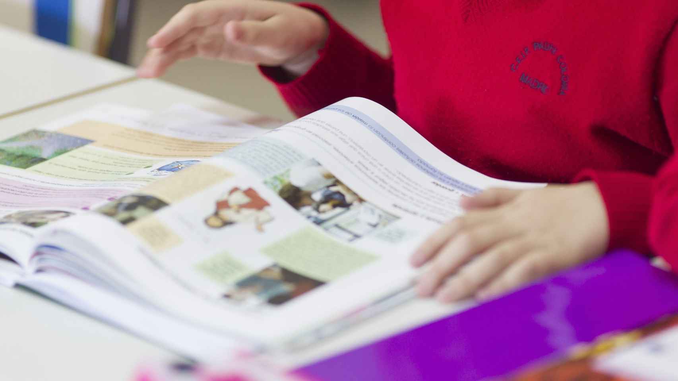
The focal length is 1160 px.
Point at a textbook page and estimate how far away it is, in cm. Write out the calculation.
Position in the image: (281, 223)
Opposite edges: (41, 240), (525, 186)
Size in pixels = √((525 − 41)² + (240 − 186)²) = 487 px
Actual size ≈ 29.0 cm
Distance = focal length × actual size / size in pixels = 1160 × 29.0 / 487 = 69.1 cm
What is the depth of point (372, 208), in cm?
72.4
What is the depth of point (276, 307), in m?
0.624
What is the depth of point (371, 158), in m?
0.772
